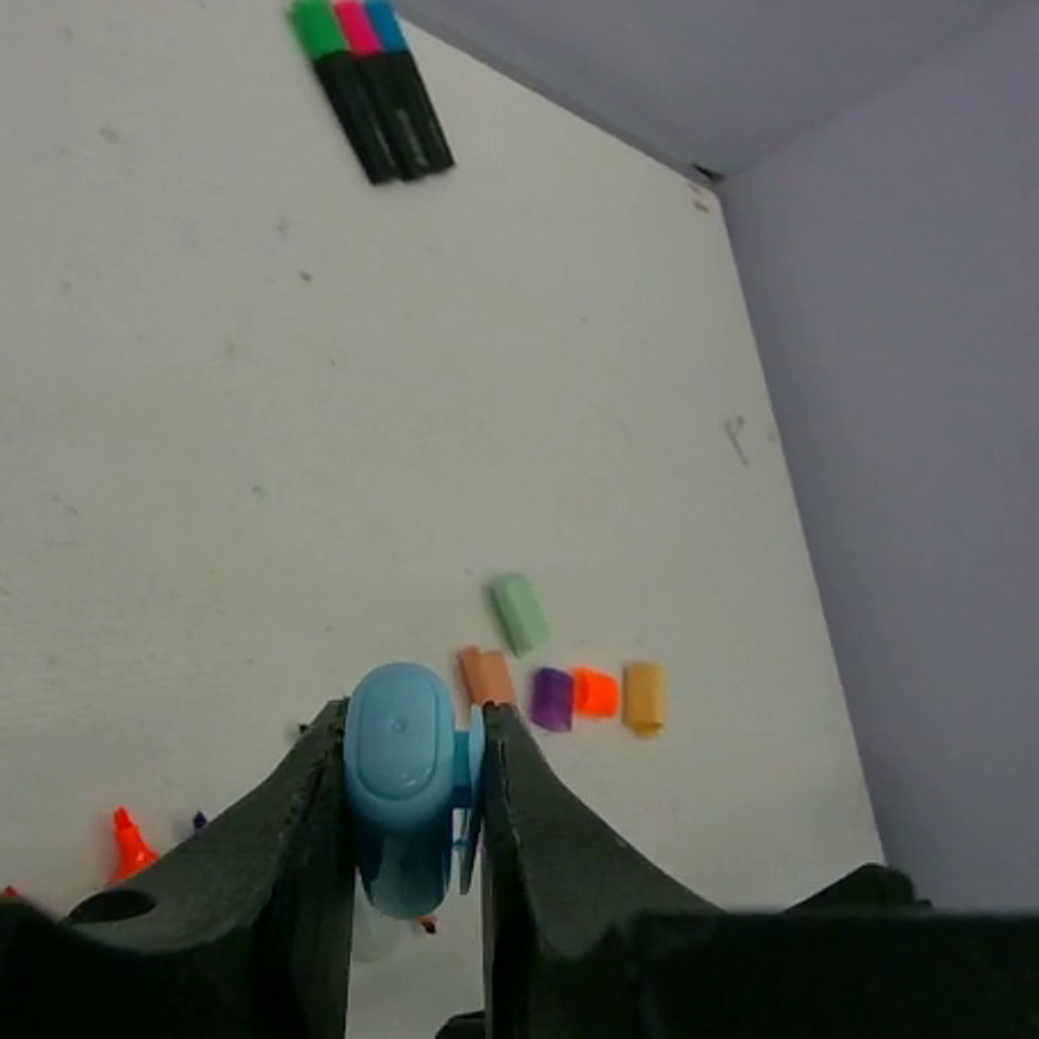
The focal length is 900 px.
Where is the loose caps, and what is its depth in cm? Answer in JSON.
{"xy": [522, 614], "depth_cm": 48.7}
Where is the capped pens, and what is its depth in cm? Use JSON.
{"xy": [381, 104], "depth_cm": 51.3}
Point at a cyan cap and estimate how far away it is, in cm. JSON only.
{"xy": [403, 779], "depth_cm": 11.2}
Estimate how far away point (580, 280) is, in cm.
64.5
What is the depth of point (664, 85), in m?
0.752
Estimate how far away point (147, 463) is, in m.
0.366
